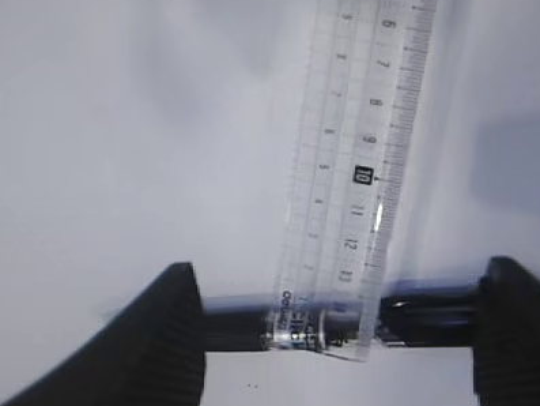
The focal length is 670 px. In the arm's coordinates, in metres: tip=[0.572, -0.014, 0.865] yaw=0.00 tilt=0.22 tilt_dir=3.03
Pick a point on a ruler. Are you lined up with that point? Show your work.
Ruler: pixel (367, 111)
Where the gripper would land: (380, 143)
Gap right in the image ≈ -0.004 m
Gap up in the image ≈ 0.008 m
Image right, in the arm's axes = (cos(yaw), sin(yaw)) = (cos(0.00), sin(0.00)) = (1.000, 0.000)
Image up, in the arm's axes = (-sin(yaw), cos(yaw)) = (0.000, 1.000)
Move = gap right × image right + gap up × image up = -0.004 × (1.000, 0.000) + 0.008 × (0.000, 1.000) = (-0.004, 0.008) m
Goal = tip + move = (0.572, -0.014) + (-0.004, 0.008) = (0.568, -0.006) m
Distance to move = √((-0.004)² + 0.008²) = 0.009 m
Lined up (within 0.02 m)? 0.009 < 0.02, so yes
